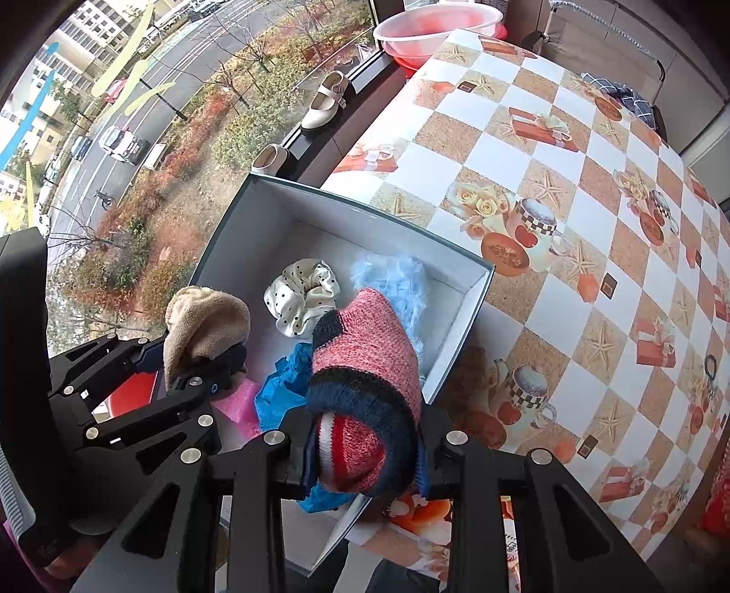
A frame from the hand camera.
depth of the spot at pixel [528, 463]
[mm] 61 millimetres.
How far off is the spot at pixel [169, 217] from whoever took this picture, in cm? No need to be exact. 126 centimetres.
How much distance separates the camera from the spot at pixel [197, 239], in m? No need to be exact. 1.19 metres.
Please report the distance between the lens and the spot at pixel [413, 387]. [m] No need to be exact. 0.09 metres.
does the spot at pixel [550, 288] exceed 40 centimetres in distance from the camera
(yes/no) No.
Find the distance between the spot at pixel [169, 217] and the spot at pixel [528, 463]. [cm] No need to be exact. 179 centimetres.
